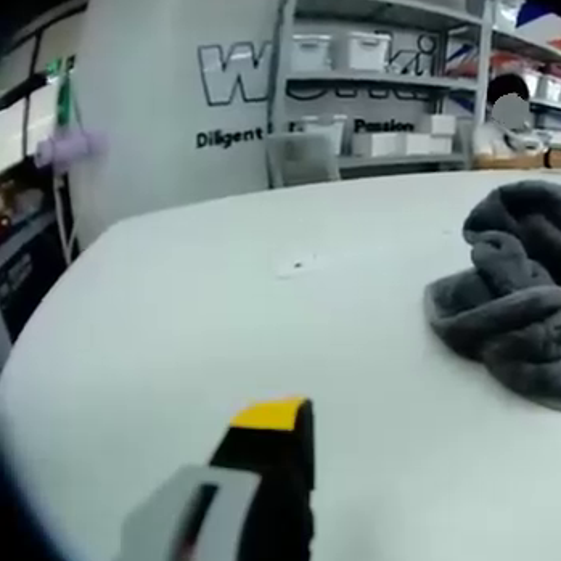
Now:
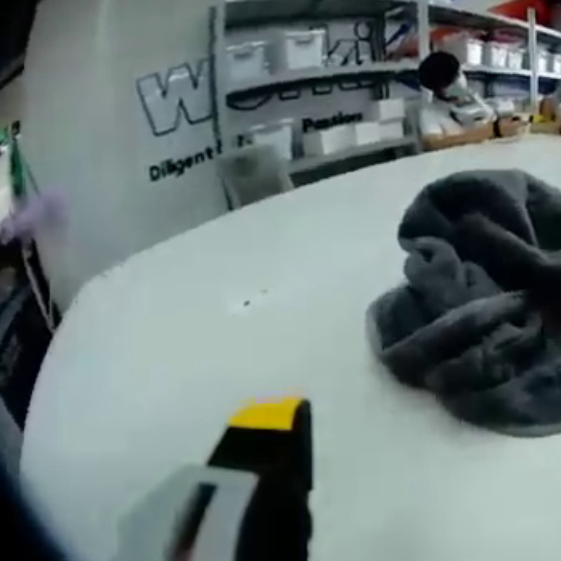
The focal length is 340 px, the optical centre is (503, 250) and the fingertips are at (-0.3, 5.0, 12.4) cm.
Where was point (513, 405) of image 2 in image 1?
out of view
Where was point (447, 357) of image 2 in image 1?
[510, 329]
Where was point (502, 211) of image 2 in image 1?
out of view
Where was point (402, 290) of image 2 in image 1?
[466, 273]
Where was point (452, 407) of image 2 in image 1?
[504, 378]
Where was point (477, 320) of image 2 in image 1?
[541, 302]
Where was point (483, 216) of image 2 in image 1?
[547, 221]
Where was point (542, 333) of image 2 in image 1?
out of view
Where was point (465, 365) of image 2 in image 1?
[527, 338]
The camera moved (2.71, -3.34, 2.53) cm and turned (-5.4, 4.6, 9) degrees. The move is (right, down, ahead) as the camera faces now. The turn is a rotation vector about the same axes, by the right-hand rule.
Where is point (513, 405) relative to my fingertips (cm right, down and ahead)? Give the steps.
Same point in image 1: out of view, so can't triangulate
Depth by eye ≈ 18.6 cm
Right of the camera ≈ 0.6 cm
Down from the camera ≈ 9.2 cm
From the fingertips = (right, down, depth) - fingertips = (0.6, 9.2, 18.6) - (-0.3, 5.0, 12.4) = (0.9, 4.2, 6.2) cm
Is that point where the fingertips would close? no
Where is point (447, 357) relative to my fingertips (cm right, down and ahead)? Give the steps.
Same point in image 1: (510, 329)
Lens distortion: small
Without the rotation = (510, 329) rotated by (5.4, -4.6, -9) degrees = (492, 296)
Parallax in y = 296 - 357 = -61 px
Pixels from centre = 296 - 250 = 46 px
Depth = (focal length × move down - pixels from centre × move ahead) / parallax = (340 × (-3.34) - 46 × 2.53) / (-61) = (-1135.6 - 116.38) / (-61) = -1251.98 / (-61) = 20.5 cm
Right of the camera ≈ -3.6 cm
Down from the camera ≈ 6.8 cm
From the fingertips = (right, down, depth) - fingertips = (-3.6, 6.8, 20.5) - (-0.3, 5.0, 12.4) = (-3.3, 1.8, 8.1) cm
Is that point where the fingertips would close? no
